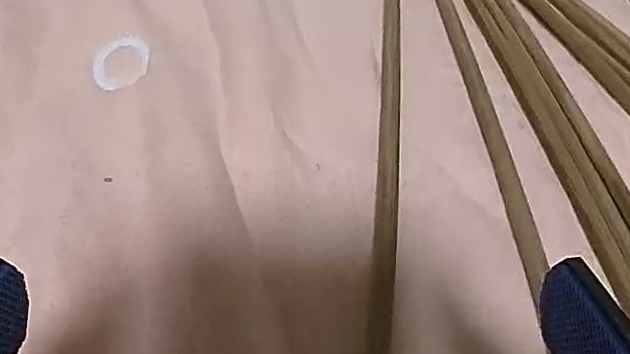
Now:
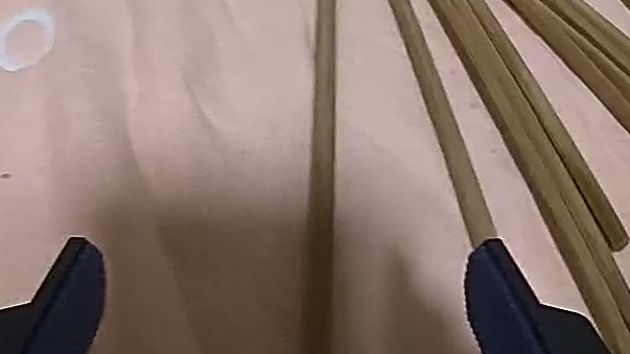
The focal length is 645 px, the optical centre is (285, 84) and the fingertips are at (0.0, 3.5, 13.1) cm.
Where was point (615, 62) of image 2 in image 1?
out of view
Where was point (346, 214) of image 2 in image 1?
[408, 218]
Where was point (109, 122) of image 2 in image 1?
[202, 136]
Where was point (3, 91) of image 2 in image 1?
[103, 107]
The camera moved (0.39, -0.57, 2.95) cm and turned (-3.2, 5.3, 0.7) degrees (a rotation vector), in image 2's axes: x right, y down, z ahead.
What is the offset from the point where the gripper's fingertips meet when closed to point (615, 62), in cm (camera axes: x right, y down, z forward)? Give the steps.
In image 1: out of view, so can't triangulate
Estimated depth ≈ 24.3 cm
Right of the camera ≈ 13.7 cm
Down from the camera ≈ -0.9 cm
Offset = (right, down, depth) - fingertips = (13.7, -0.9, 24.3) - (0.0, 3.5, 13.1) = (13.7, -4.4, 11.2) cm
Between the fingers? no
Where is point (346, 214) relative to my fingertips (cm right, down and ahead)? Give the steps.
In image 1: (408, 218)
Lens distortion: small
With the camera's turn undone = (408, 218) rotated by (3.2, -5.3, -0.7) degrees = (348, 178)
Disparity in y = 178 - 214 = -36 px
Pixels from centre = 178 - 84 = 94 px
Depth = (focal length * move down - pixels from centre * move ahead) / disparity = (645 * (-0.57) - 94 * 2.95) / (-36) = (-367.65 - 277.3) / (-36) = -644.95 / (-36) = 17.9 cm
Right of the camera = (x - centre x) * depth / focal length = (346 - 285) * 17.9 / 645 = 1.7 cm
Down from the camera = (y - centre y) * depth / focal length = (214 - 84) * 17.9 / 645 = 3.6 cm
Offset = (right, down, depth) - fingertips = (1.7, 3.6, 17.9) - (0.0, 3.5, 13.1) = (1.7, 0.1, 4.8) cm
Between the fingers? no
